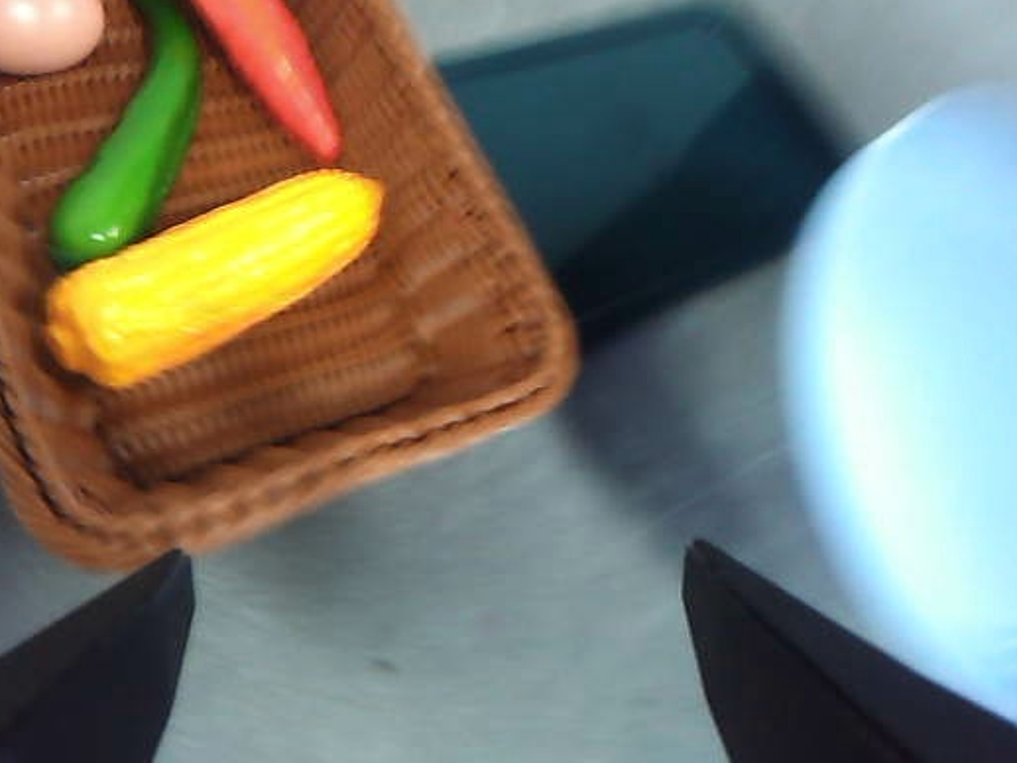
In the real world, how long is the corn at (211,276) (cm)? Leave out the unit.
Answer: 13.4
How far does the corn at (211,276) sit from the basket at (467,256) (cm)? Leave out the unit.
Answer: 10.2
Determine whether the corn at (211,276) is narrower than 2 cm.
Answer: No
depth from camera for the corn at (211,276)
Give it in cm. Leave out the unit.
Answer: 30.9
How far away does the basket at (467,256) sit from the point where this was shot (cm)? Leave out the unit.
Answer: 35.5
